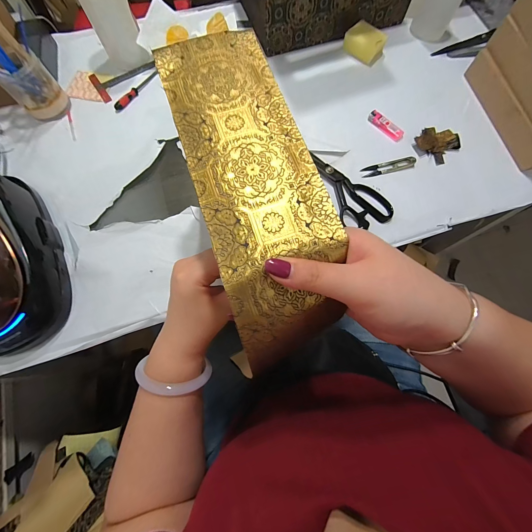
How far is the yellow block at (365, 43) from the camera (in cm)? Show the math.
Opposite edges: (345, 33), (381, 55)
Real span ≈ 9.2 cm
Apparent span = √((381 - 345)² + (55 - 33)²) = 42 px
Focal length ≈ 270 px
Depth = focal length · real span / apparent span = 270 · 9.2 / 42 = 59.1 cm
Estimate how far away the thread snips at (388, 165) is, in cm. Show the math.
Opposite edges: (360, 172), (416, 160)
Real span ≈ 10.8 cm
Apparent span = √((416 - 360)² + (172 - 160)²) = 57 px
Depth = focal length · real span / apparent span = 270 · 10.8 / 57 = 51.2 cm
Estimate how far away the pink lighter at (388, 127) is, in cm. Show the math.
Opposite edges: (369, 113), (402, 138)
Real span ≈ 8.1 cm
Apparent span = √((402 - 369)² + (138 - 113)²) = 41 px
Depth = focal length · real span / apparent span = 270 · 8.1 / 41 = 53.3 cm
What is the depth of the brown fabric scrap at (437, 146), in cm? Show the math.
Opposite edges: (414, 146), (460, 146)
Real span ≈ 8.9 cm
Apparent span = 460 - 414 = 46 px
Depth = focal length · real span / apparent span = 270 · 8.9 / 46 = 52.2 cm
